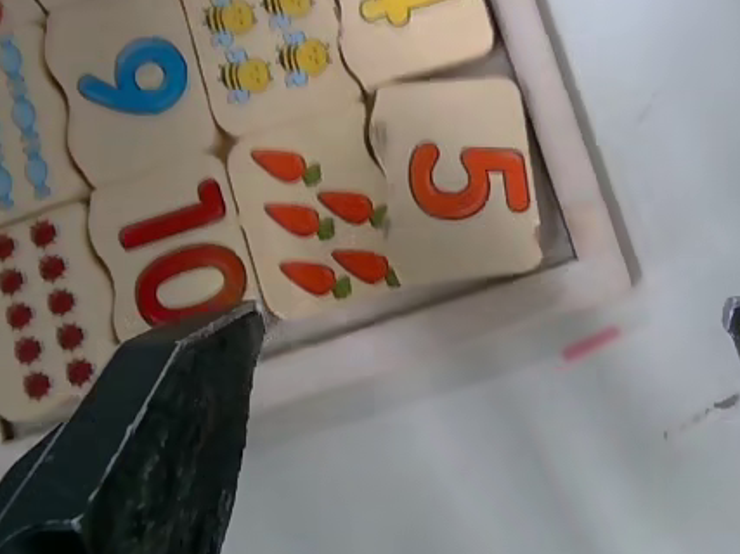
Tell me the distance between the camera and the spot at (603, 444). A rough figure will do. About 123 millimetres
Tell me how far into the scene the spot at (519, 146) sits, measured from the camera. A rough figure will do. About 124 millimetres
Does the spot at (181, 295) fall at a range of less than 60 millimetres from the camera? Nope
